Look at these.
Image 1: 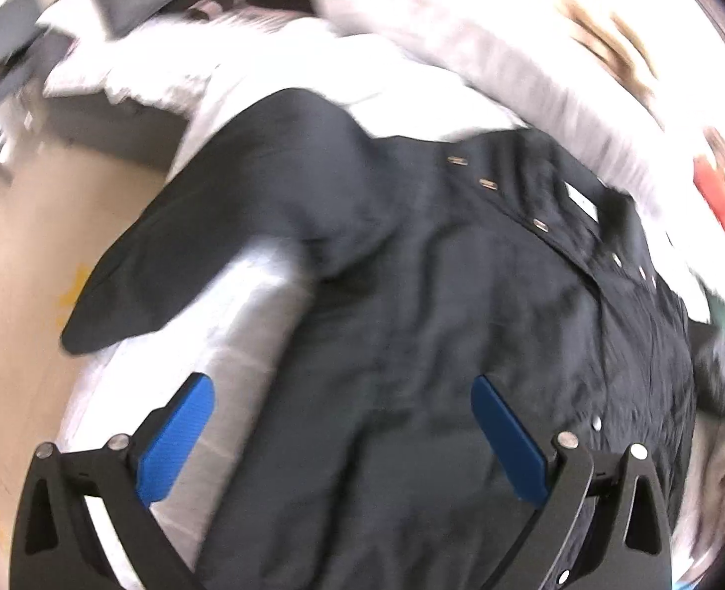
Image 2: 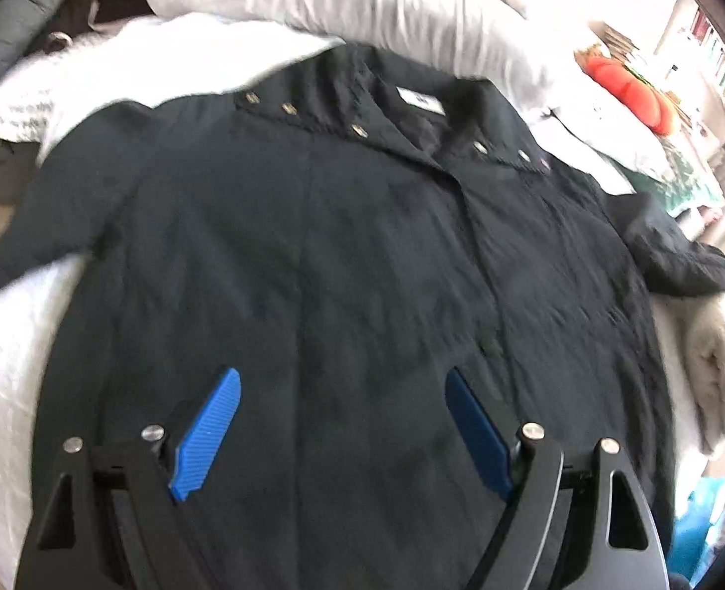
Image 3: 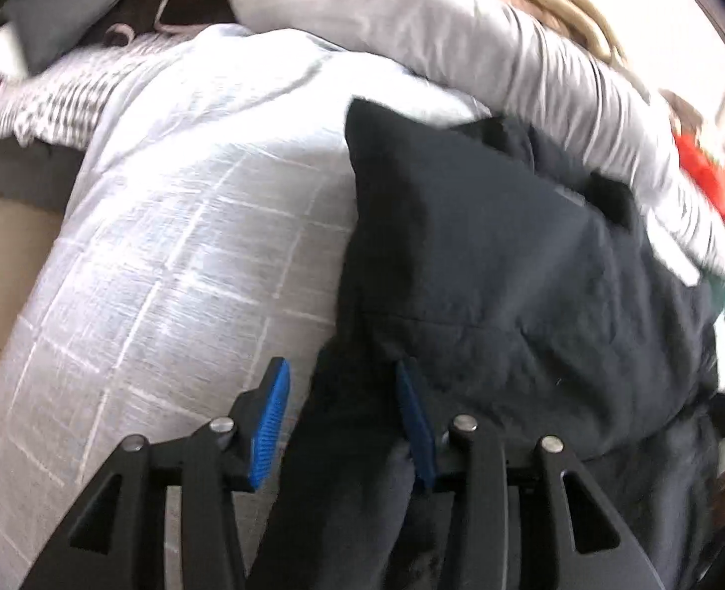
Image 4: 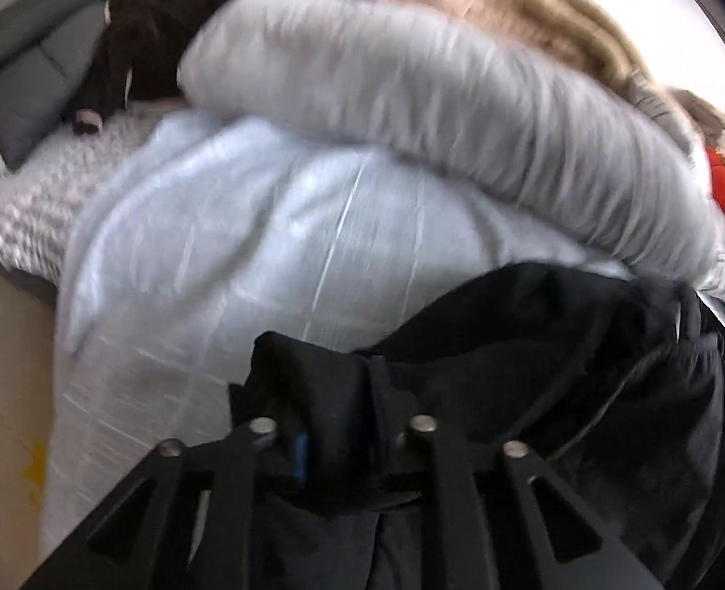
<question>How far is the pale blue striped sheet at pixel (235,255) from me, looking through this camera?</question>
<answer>21.2 cm</answer>
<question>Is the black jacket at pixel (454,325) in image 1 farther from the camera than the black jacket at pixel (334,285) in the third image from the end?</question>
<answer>Yes</answer>
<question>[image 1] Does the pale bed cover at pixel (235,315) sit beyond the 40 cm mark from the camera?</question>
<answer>No</answer>
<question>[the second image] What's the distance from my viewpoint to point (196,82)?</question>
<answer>24.0 cm</answer>
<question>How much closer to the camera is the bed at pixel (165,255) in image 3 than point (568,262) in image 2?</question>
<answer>9.8 cm</answer>
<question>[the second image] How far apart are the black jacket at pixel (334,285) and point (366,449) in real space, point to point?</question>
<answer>9.5 cm</answer>
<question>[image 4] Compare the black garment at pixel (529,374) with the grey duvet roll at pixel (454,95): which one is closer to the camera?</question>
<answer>The black garment</answer>
